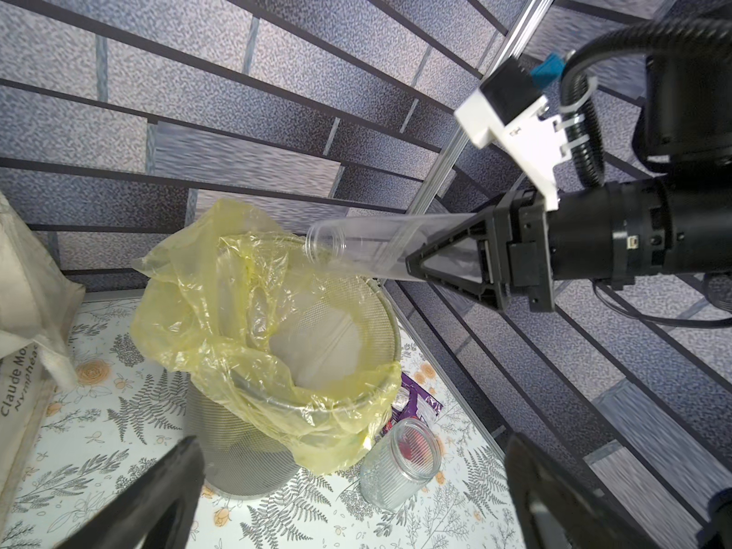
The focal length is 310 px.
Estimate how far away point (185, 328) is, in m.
0.255
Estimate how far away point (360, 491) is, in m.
0.485
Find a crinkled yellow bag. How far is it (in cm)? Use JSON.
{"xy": [231, 290], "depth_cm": 32.6}
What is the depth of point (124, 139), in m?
0.437
